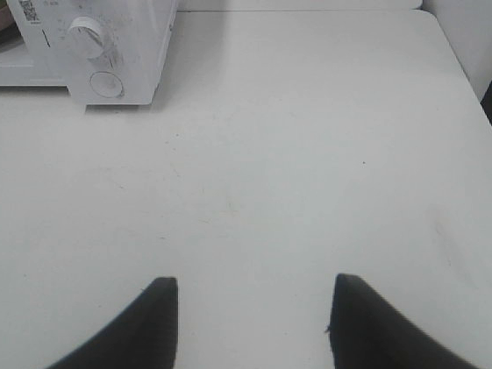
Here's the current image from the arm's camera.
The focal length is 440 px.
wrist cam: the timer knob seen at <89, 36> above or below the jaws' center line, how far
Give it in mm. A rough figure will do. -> Up: 63 mm.
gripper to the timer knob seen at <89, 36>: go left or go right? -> Left.
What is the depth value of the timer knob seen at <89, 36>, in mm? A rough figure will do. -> 433 mm.
